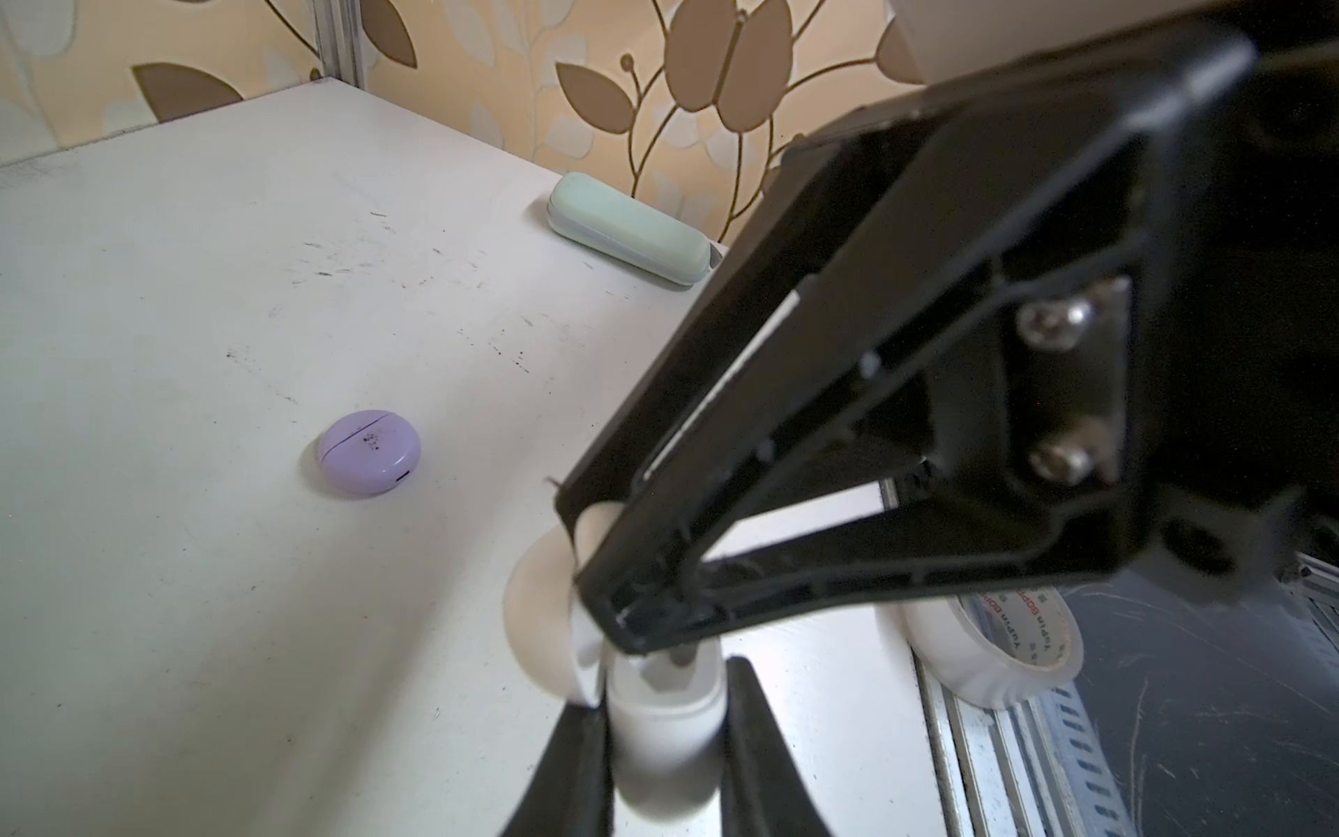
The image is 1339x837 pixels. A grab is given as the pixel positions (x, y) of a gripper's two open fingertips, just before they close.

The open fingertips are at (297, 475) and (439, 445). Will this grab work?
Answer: Yes

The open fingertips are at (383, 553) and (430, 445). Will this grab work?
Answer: No

